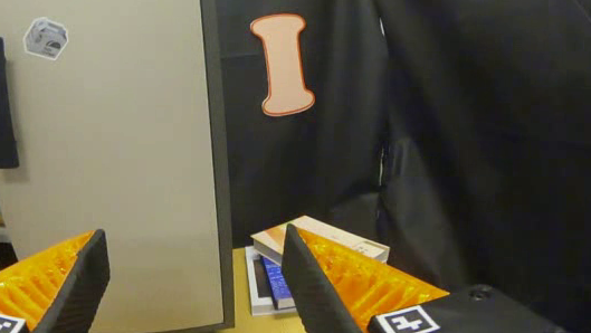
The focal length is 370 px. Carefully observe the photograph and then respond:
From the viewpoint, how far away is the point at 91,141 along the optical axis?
0.970 ft

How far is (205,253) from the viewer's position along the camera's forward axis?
41.1 cm

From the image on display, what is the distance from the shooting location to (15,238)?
0.921 ft

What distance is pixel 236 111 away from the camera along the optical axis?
34.79 inches

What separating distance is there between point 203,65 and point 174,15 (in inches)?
2.61

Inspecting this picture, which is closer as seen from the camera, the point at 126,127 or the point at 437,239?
the point at 126,127

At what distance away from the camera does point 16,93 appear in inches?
9.30

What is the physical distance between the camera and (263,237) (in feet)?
2.663

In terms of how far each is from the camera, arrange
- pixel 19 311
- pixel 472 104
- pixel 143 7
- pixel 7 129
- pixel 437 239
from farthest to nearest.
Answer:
pixel 437 239
pixel 472 104
pixel 143 7
pixel 7 129
pixel 19 311

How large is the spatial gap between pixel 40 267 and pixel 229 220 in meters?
0.317

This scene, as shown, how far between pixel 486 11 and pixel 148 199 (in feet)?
2.536

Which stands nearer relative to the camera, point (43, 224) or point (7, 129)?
point (7, 129)

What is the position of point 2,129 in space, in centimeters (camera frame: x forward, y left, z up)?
(21.9, 23.9, 2.2)

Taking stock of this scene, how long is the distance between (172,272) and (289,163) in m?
0.657

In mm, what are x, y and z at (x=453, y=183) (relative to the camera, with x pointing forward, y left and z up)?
(931, -444, -77)

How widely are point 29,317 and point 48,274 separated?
0.096ft

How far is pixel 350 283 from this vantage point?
0.382ft

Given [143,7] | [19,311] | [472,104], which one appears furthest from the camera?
[472,104]

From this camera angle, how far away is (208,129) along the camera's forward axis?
362mm

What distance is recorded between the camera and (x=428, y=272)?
1009 millimetres

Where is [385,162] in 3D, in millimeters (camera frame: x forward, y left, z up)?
(1126, -294, 3)

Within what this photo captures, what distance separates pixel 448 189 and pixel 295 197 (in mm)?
453

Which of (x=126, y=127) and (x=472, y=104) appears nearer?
(x=126, y=127)
